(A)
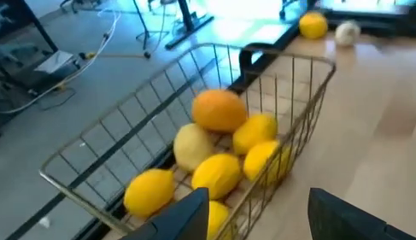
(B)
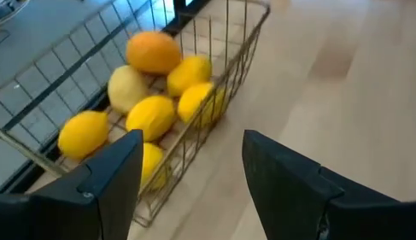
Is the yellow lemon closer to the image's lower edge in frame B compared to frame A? no
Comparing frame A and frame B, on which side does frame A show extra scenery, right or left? left
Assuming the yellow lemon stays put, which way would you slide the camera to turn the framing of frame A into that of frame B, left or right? right
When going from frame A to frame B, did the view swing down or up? down
